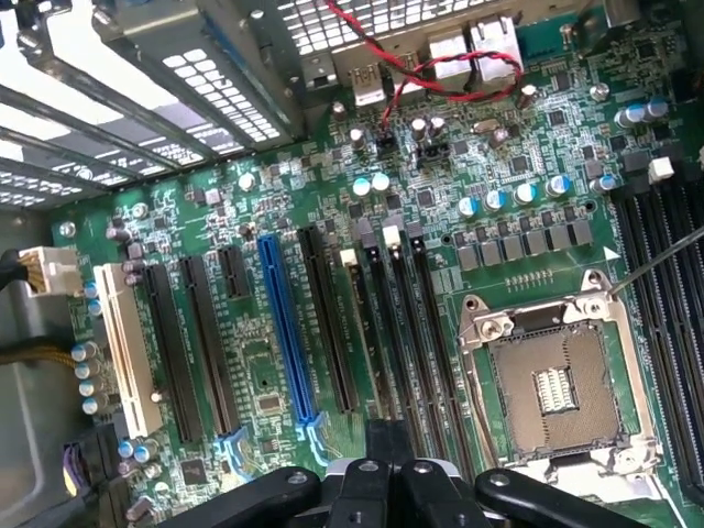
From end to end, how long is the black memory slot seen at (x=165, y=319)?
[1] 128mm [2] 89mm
2
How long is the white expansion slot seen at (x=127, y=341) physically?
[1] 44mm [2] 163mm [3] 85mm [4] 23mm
3
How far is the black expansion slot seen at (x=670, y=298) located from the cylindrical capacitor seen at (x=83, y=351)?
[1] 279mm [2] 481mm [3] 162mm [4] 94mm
1
